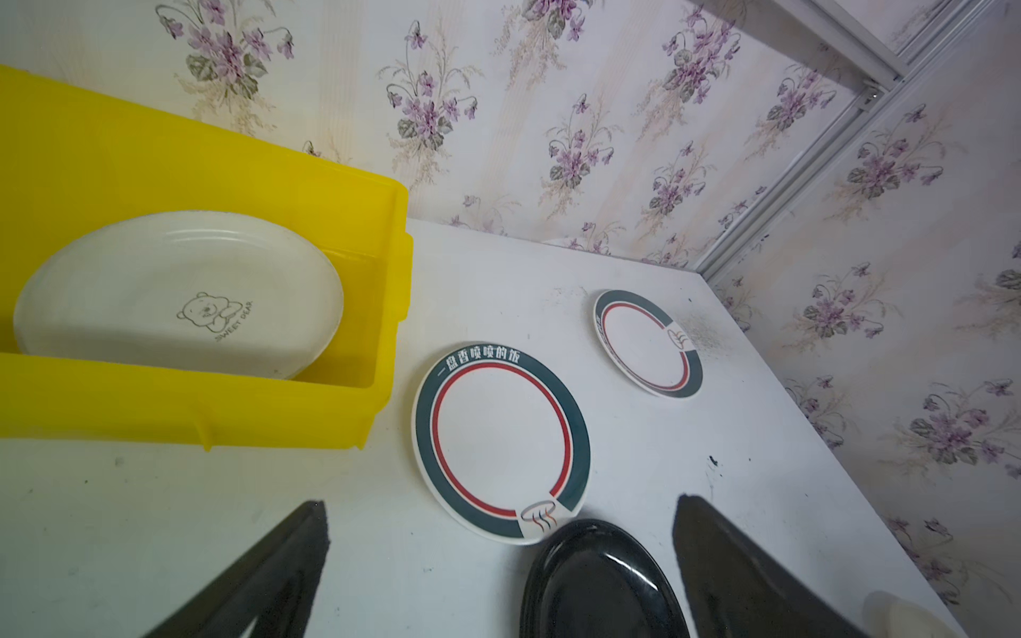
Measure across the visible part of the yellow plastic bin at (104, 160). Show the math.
Real size ≈ 24.9 cm
Opposite edges: (189, 442), (208, 125)
Apparent size = √((208 - 189)² + (442 - 125)²) = 318 px
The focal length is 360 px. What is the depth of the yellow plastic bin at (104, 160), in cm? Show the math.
Distance from the camera = focal length · real size / apparent size = 360 · 24.9 / 318 = 28.2 cm
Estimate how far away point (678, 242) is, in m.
0.75
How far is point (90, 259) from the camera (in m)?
0.27
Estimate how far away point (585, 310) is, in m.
0.53
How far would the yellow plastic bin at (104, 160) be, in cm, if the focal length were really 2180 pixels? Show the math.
Distance from the camera = focal length · real size / apparent size = 2180 · 24.9 / 318 = 170.7 cm
